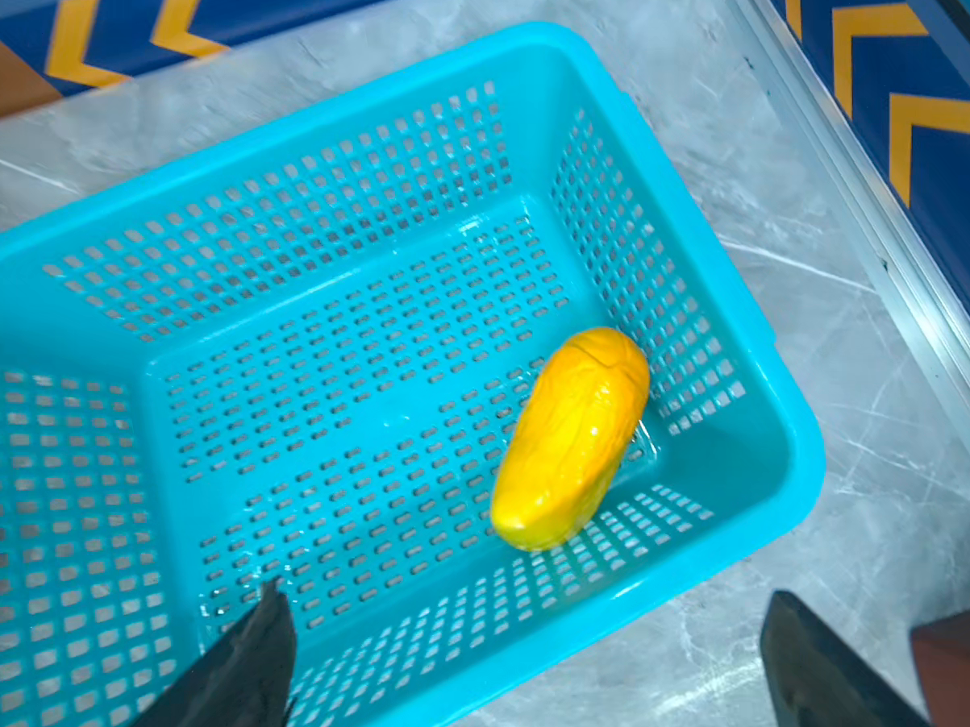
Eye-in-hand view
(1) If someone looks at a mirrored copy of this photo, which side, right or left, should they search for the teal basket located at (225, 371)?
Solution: right
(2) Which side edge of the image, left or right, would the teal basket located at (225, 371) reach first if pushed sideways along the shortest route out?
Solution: left
